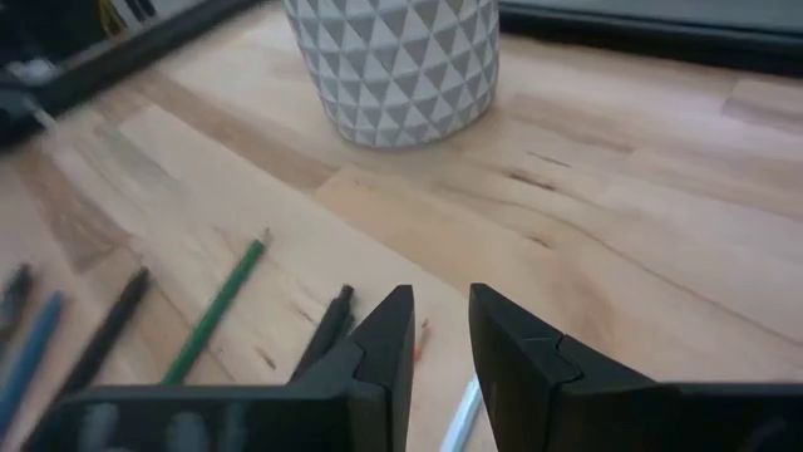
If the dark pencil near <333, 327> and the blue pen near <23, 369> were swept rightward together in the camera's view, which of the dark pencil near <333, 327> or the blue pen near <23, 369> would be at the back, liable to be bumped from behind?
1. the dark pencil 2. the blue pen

2. the blue pen

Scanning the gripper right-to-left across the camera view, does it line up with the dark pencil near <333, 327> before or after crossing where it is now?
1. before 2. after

2. after

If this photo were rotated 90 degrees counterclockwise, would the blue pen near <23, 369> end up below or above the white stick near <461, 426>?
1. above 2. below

2. below

